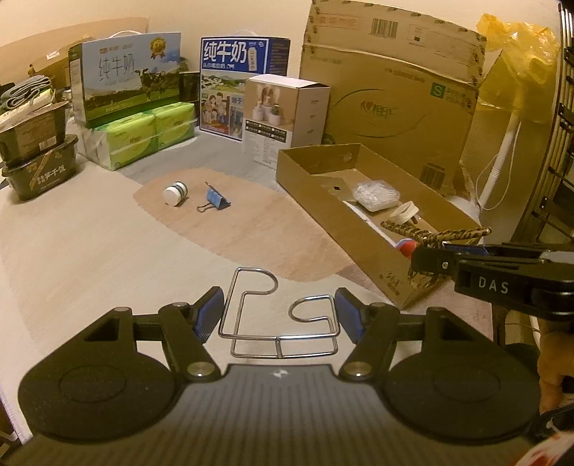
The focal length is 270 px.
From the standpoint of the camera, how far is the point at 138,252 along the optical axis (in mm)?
327

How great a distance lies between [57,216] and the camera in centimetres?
35.8

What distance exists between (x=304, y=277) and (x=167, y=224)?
0.216m

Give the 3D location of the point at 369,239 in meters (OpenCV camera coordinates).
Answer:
(0.111, 0.016, 0.319)

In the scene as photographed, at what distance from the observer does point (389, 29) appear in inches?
15.79

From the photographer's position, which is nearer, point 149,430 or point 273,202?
point 149,430

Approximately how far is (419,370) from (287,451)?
39mm

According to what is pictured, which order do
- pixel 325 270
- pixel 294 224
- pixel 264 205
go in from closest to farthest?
pixel 325 270 → pixel 294 224 → pixel 264 205

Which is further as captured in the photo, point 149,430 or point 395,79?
point 395,79

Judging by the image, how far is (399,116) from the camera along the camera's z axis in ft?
1.590

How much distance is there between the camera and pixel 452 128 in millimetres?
436

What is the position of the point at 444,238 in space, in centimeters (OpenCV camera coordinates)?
(12.9, 0.9, 18.1)

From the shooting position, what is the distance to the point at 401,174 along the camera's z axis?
0.485m

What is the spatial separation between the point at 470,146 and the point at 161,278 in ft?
3.789

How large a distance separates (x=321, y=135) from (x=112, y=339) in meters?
0.595

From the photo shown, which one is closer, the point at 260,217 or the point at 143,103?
the point at 260,217

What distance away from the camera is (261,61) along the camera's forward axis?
522 millimetres

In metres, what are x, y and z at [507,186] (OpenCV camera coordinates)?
(0.858, -0.154, 0.724)

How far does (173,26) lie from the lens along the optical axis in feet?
4.114

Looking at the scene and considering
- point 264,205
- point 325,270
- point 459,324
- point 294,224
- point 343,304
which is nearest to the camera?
point 459,324

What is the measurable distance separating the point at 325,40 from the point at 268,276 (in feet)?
1.667

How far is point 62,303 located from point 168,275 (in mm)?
150

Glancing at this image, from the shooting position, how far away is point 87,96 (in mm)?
405
